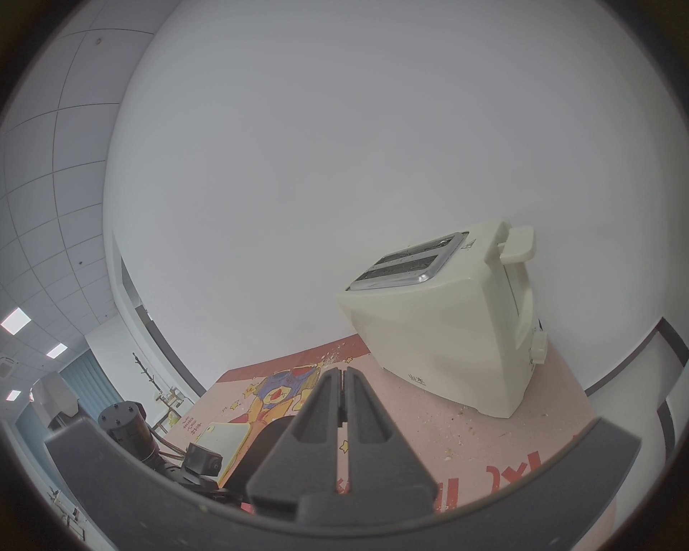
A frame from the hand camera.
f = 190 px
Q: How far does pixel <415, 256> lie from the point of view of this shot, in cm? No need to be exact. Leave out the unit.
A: 20
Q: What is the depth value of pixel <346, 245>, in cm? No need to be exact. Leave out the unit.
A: 39
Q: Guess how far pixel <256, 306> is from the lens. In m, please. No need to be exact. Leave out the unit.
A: 0.55
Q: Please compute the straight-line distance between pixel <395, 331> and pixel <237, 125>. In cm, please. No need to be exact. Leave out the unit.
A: 57
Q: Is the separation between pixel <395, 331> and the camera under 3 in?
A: No.
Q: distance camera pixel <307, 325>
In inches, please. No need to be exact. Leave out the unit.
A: 20
